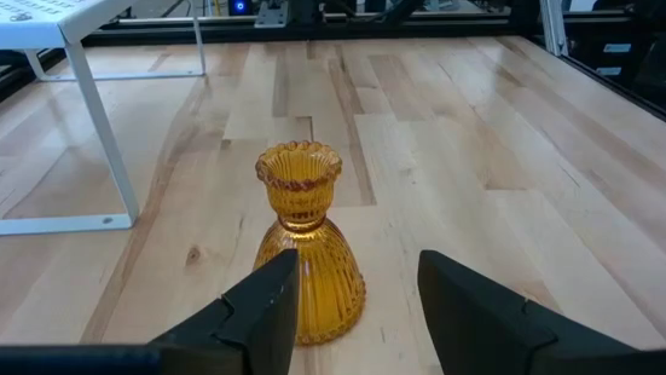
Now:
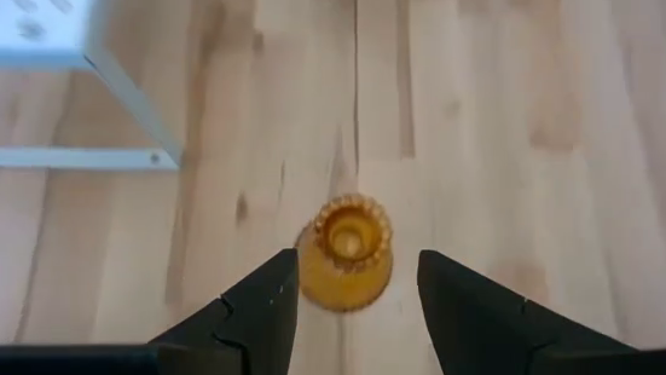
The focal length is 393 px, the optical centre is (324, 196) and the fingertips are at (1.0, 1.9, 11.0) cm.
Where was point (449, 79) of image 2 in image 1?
[397, 156]
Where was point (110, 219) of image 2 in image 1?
[41, 271]
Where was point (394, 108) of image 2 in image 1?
[351, 175]
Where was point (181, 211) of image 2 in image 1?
[125, 260]
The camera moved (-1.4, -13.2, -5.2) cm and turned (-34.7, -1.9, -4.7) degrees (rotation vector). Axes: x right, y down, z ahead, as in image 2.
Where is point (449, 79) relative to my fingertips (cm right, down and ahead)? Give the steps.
Same point in image 1: (397, 156)
Lens distortion: small
With the camera's turn undone = (397, 156) rotated by (34.7, 1.9, 4.7) degrees = (451, -131)
Shift in y = -131 - 79 = -210 px
Pixels from centre = -131 - 196 = -327 px
Depth = (focal length * move down - pixels from centre * move ahead) / shift = (393 * (-13.2) - (-327) * (-5.2)) / (-210) = (-5187.6 - 1700.4) / (-210) = -6888 / (-210) = 32.8 cm
Right of the camera = (x - centre x) * depth / focal length = (449 - 324) * 32.8 / 393 = 10.4 cm
Down from the camera = (y - centre y) * depth / focal length = (79 - 196) * 32.8 / 393 = -9.8 cm
Offset = (right, down, depth) - fingertips = (10.4, -9.8, 32.8) - (1.0, 1.9, 11.0) = (9.4, -11.7, 21.8) cm
Would the fingertips close on that exact spot? no
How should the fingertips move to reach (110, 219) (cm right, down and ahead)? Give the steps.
Same point in image 1: (41, 271)
Lens distortion: small
With the camera's turn undone = (41, 271) rotated by (34.7, 1.9, 4.7) degrees = (40, -3)
Shift in y = -3 - 219 = -222 px
Pixels from centre = -3 - 196 = -199 px
Depth = (focal length * move down - pixels from centre * move ahead) / shift = (393 * (-13.2) - (-199) * (-5.2)) / (-222) = (-5187.6 - 1034.8) / (-222) = -6222.4 / (-222) = 28.0 cm
Right of the camera ≈ -15.4 cm
Down from the camera ≈ 1.6 cm
Offset = (right, down, depth) - fingertips = (-15.4, 1.6, 28.0) - (1.0, 1.9, 11.0) = (-16.4, -0.3, 17.0) cm
Would the fingertips close on that exact spot? no
